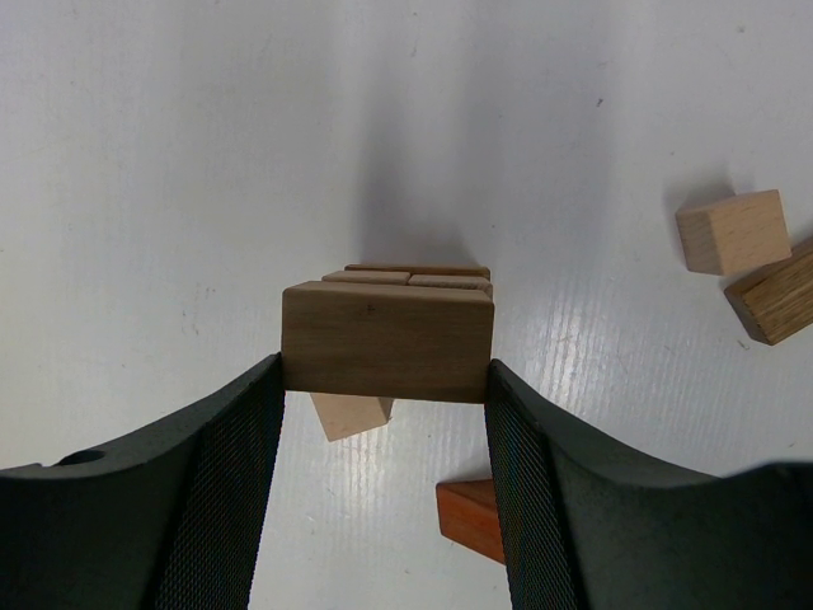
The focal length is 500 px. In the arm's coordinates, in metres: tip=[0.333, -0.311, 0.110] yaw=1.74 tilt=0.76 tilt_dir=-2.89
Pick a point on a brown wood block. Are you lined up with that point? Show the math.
Brown wood block: at (360, 339)
Where the gripper would land, going straight down: (384, 367)
Gap right in the image: about -0.005 m
Gap up in the image: about 0.010 m
Image right, in the arm's axes = (cos(yaw), sin(yaw)) = (cos(1.74), sin(1.74)) = (-0.168, 0.986)
Image up, in the arm's axes = (-sin(yaw), cos(yaw)) = (-0.986, -0.168)
Move = gap right * image right + gap up * image up = -0.005 * (-0.168, 0.986) + 0.010 * (-0.986, -0.168) = (-0.009, -0.007) m
New position = tip + move = (0.333, -0.311) + (-0.009, -0.007) = (0.324, -0.318) m
Length of the move = sqrt((-0.009)^2 + (-0.007)^2) = 0.011 m
Lined up (within 0.02 m)? 0.011 < 0.02, so yes
